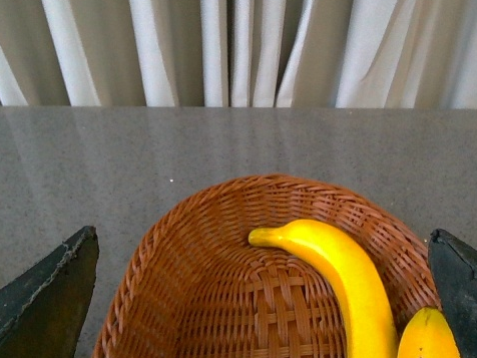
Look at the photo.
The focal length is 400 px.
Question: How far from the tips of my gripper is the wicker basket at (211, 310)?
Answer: 0.264m

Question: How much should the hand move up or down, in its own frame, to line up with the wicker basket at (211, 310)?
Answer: down 0.217m

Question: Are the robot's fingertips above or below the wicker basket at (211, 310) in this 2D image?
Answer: above

